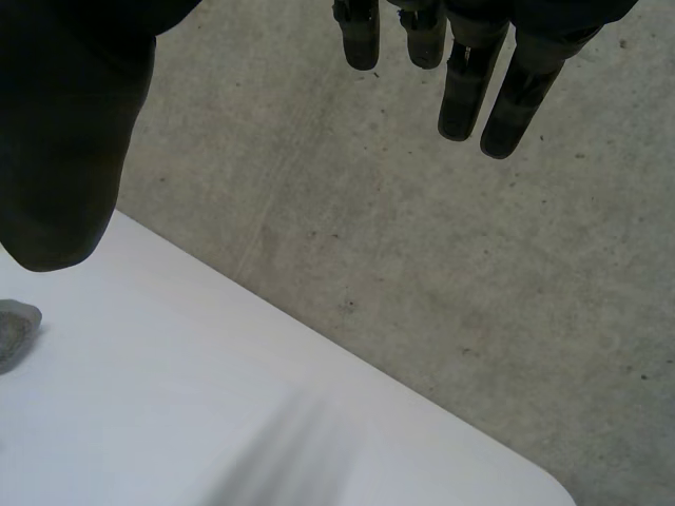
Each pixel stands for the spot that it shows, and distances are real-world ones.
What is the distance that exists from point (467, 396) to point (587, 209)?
1.134 feet

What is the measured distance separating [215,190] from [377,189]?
29.5 centimetres

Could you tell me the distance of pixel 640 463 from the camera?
625 millimetres

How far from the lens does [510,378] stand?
25.96 inches

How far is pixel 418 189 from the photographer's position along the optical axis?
656 mm

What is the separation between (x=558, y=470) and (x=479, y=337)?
9.76 inches

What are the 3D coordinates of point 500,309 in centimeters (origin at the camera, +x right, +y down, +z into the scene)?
(26.1, 9.4, 64.8)

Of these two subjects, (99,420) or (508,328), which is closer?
(99,420)

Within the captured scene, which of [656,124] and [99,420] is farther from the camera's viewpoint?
[656,124]

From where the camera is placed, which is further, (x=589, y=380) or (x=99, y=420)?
(x=589, y=380)

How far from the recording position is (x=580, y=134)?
583 mm

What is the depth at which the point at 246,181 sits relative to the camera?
73.4 centimetres

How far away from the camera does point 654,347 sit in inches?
23.50

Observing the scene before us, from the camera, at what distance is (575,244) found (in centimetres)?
60.6

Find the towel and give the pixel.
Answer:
(13, 330)

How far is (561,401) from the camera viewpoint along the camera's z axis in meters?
0.64

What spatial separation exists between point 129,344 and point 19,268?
174 millimetres

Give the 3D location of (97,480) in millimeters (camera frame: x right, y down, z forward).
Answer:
(-189, 185, 329)
